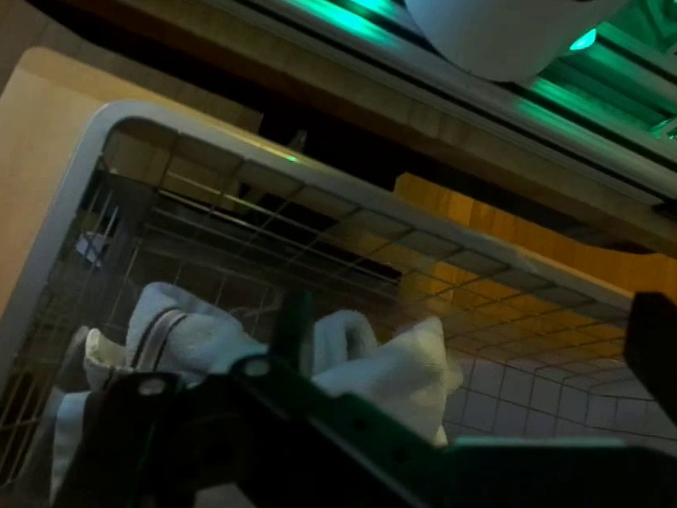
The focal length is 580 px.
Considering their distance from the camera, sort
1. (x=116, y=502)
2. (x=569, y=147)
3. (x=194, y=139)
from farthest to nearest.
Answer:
(x=569, y=147), (x=194, y=139), (x=116, y=502)

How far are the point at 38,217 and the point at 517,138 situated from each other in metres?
0.320

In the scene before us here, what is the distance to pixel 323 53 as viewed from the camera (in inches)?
15.08

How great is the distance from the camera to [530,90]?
407 millimetres

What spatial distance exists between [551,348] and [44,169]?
409 mm

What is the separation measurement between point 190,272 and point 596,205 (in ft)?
1.085

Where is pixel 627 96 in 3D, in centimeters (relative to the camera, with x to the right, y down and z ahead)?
(23.1, -12.6, 46.0)

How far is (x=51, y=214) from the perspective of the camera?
0.276 meters

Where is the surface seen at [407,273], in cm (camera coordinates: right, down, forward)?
(4.8, 1.3, 41.0)

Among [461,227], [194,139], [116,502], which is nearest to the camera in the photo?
[116,502]

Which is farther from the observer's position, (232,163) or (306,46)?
(306,46)

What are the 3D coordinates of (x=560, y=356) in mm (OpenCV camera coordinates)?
(199, 93, 521)

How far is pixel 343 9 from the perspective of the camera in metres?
0.363

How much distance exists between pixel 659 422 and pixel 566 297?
0.793 feet

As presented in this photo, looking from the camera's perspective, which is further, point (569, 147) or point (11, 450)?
point (569, 147)

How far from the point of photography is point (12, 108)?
0.281 m

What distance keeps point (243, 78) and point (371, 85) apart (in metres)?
0.088

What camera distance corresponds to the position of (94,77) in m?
0.293

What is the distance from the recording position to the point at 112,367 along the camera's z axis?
41.6cm

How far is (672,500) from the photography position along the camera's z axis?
0.244 ft

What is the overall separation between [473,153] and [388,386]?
18.1 centimetres

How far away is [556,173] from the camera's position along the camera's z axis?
0.449m

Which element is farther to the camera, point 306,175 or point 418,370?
point 418,370
